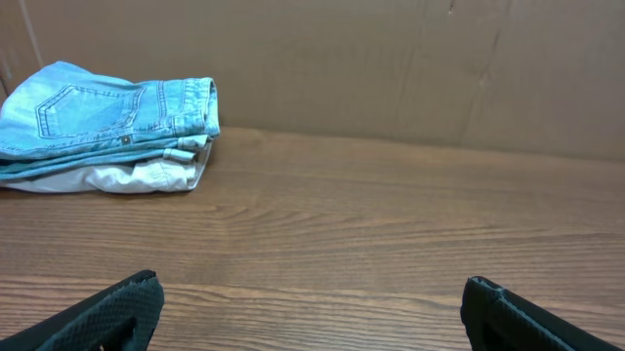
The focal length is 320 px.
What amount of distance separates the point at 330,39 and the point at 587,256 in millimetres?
485

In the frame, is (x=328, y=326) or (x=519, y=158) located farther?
(x=519, y=158)

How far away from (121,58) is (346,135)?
0.436 m

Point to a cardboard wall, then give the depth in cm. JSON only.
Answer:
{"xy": [392, 67], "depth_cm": 57.5}

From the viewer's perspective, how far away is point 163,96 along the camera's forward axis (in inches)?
18.94

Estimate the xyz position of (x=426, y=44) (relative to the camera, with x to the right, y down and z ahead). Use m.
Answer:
(0.198, -0.233, 0.555)

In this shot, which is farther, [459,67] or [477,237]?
[459,67]

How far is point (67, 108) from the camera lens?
446mm

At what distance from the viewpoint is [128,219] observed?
35.5 centimetres

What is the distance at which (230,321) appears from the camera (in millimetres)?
263

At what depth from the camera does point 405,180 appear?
1.647 ft

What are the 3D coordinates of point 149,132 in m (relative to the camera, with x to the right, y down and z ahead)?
(-0.200, -0.054, 0.385)

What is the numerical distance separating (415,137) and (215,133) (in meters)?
0.402

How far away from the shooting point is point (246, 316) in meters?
0.268

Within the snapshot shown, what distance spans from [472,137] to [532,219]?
0.249m

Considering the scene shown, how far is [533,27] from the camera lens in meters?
0.544

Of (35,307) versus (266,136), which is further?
(266,136)

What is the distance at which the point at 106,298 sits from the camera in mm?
73
